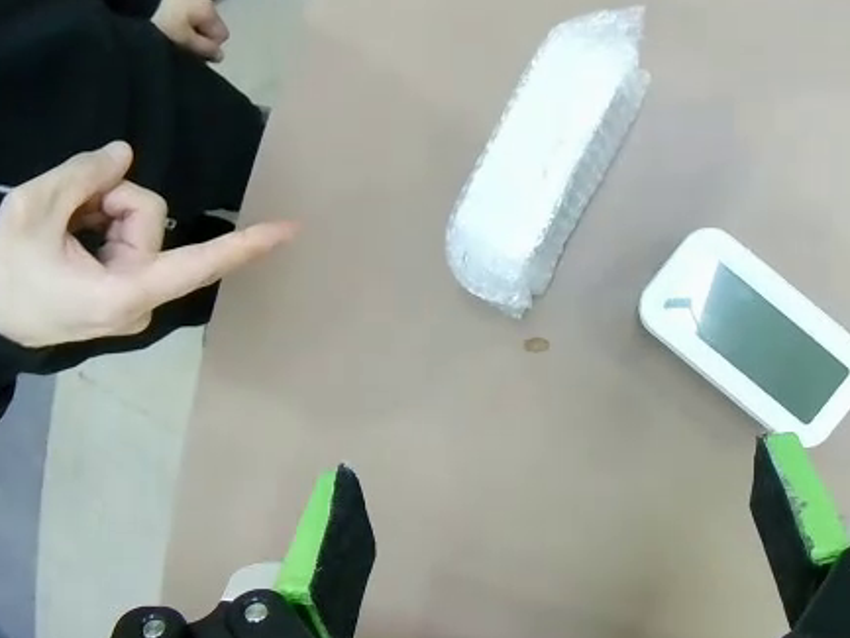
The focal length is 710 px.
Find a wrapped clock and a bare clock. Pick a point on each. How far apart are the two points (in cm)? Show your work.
Wrapped clock: pixel (546, 163), depth ≈ 33.9 cm
Bare clock: pixel (756, 340), depth ≈ 35.1 cm
Difference in the image plane ≈ 13.9 cm
Depth difference = 35.1 − 33.9 = 1.2 cm
Total distance = √(difference in the image plane² + depth difference²) = √(13.9² + 1.2²) = 14.0 cm
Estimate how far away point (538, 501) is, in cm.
40.6
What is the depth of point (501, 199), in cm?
34.2
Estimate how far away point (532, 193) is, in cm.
34.0
